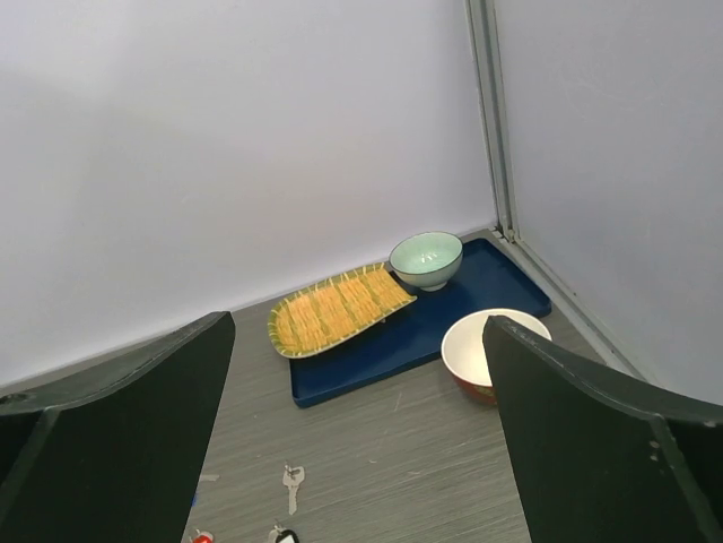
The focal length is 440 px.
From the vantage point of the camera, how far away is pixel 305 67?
2.141 ft

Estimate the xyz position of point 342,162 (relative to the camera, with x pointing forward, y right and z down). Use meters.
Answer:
(0.731, -0.034, -0.179)

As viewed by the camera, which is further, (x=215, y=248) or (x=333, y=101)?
(x=215, y=248)

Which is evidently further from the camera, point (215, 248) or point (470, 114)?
point (215, 248)

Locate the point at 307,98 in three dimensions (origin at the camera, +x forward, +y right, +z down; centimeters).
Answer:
(67.5, -8.5, -26.3)

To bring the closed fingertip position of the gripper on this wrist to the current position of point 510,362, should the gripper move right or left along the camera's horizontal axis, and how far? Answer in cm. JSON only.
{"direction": "right", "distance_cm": 4.4}

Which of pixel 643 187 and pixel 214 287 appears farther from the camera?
pixel 214 287

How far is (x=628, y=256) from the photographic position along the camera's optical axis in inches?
18.38

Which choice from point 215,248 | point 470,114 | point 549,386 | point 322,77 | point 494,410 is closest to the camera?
point 549,386

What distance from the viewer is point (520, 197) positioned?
2.378 feet

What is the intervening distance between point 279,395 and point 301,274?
27.9 centimetres

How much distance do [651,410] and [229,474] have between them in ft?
1.737

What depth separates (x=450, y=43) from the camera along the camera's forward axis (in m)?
0.665

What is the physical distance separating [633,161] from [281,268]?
57.5 cm

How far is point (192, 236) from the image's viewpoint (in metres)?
0.756

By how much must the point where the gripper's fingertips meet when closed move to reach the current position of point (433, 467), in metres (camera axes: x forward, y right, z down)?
(0.298, 0.074, 0.181)

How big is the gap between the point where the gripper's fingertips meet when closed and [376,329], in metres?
0.497

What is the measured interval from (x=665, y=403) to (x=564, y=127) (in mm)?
525

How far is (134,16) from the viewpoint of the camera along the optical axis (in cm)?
59.3

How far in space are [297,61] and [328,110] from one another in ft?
0.268

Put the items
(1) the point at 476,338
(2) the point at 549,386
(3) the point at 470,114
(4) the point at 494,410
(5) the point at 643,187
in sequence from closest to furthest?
(2) the point at 549,386 → (5) the point at 643,187 → (4) the point at 494,410 → (1) the point at 476,338 → (3) the point at 470,114

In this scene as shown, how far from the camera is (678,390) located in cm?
44.1

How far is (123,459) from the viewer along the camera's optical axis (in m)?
0.084

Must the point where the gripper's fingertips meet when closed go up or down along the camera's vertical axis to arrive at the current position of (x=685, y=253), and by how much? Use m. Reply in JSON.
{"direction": "up", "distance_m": 0.033}

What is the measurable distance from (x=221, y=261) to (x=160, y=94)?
0.937 ft

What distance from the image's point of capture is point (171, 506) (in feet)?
0.345

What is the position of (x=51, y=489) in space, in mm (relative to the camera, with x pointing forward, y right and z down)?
(66, -47, 33)
